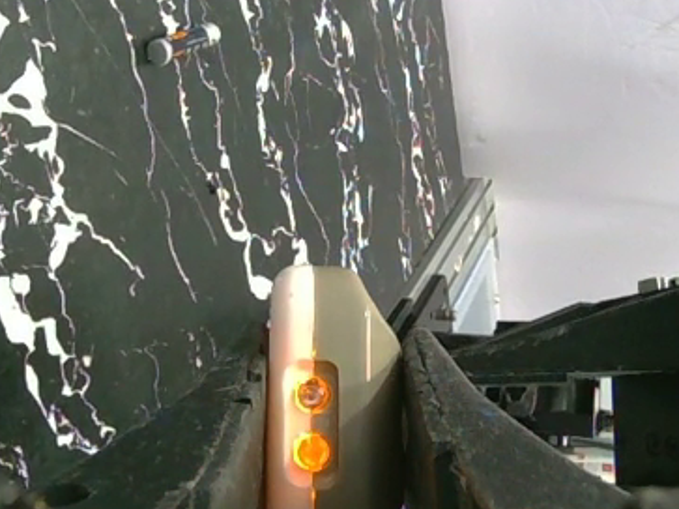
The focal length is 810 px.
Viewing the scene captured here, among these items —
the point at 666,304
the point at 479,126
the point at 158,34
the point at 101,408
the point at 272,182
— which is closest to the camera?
the point at 666,304

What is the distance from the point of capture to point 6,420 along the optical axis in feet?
0.857

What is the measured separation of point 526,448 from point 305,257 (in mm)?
372

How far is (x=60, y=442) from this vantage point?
28.4 centimetres

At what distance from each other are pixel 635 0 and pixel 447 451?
2.303 feet

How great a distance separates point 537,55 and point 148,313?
54.0cm

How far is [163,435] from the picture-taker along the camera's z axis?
0.092 metres

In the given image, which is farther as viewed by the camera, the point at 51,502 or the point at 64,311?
the point at 64,311

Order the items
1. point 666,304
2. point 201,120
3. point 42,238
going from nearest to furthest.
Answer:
1. point 666,304
2. point 42,238
3. point 201,120

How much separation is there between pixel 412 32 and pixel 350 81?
0.445 feet

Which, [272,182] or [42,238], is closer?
[42,238]

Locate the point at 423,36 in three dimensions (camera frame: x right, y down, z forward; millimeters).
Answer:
(69, -177, 653)

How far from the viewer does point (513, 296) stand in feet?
2.910

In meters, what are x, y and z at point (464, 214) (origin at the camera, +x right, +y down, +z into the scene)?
(0.120, -0.039, 0.773)

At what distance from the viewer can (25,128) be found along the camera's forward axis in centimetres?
26.6

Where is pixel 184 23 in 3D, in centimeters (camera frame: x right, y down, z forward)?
(-6.7, -10.0, 34.8)

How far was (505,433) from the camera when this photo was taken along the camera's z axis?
0.306 feet

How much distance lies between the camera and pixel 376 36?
55.7 centimetres

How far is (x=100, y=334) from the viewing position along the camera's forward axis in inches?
11.90

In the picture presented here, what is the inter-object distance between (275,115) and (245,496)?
34.1 cm

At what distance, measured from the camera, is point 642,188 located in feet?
2.531

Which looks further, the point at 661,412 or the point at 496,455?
the point at 661,412

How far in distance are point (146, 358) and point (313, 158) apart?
18.0 cm
